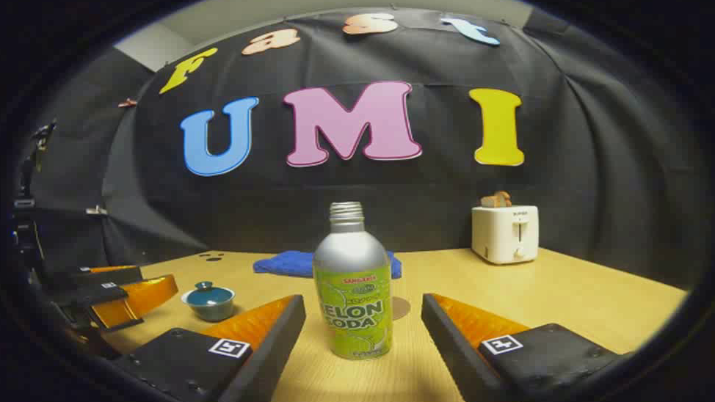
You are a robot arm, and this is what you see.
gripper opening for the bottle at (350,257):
6.4 cm
